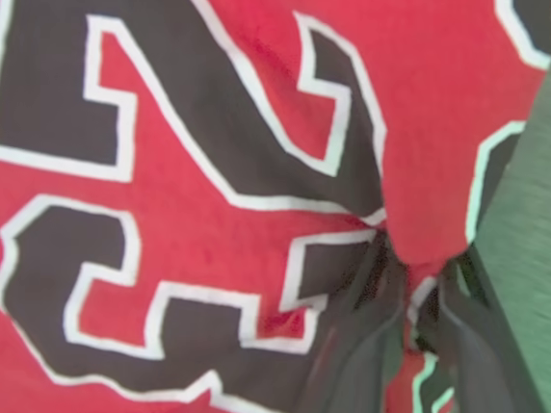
* **the spot at (544, 108) observed depth (millimetres):** 82
* **the spot at (489, 250) depth from viewpoint (millimetres):** 91
* **the spot at (531, 241) camera range (millimetres):** 87
* **lens-to-spot at (515, 208) distance (millimetres):** 88
* **the spot at (531, 241)–the spot at (489, 250) distance (millimetres):** 9
